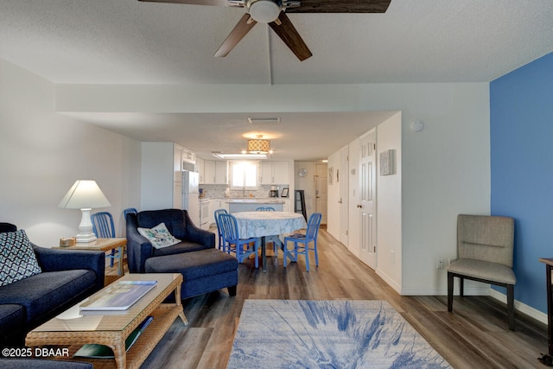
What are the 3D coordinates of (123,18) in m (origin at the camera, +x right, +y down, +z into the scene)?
(-1.13, -1.22, 1.94)

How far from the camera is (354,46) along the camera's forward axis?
7.59 feet

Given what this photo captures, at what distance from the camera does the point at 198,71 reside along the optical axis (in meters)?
2.83

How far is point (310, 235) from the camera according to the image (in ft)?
13.7

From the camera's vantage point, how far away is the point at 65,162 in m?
3.33

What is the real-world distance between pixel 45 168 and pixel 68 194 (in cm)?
52

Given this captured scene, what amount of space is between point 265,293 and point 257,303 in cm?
30

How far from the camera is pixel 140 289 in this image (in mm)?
2012

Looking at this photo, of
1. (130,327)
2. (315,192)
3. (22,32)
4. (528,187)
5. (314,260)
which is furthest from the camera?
(315,192)

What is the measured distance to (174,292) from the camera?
94.3 inches

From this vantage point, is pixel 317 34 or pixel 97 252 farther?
pixel 97 252

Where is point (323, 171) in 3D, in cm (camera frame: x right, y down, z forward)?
(158, -44, 886)

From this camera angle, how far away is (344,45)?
230 centimetres

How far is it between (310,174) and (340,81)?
228 inches

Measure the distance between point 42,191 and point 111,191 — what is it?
1296 millimetres

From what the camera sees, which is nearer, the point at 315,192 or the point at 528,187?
the point at 528,187

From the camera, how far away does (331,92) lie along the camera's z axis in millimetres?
3180

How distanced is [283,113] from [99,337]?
8.88ft

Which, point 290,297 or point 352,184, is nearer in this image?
point 290,297

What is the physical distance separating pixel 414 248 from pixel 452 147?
1288 millimetres

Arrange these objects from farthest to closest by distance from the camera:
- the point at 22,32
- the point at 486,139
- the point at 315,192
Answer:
the point at 315,192 → the point at 486,139 → the point at 22,32

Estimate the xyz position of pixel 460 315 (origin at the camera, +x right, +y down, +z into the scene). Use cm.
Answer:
(182, 130, 261)

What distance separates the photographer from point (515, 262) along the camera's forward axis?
2762mm
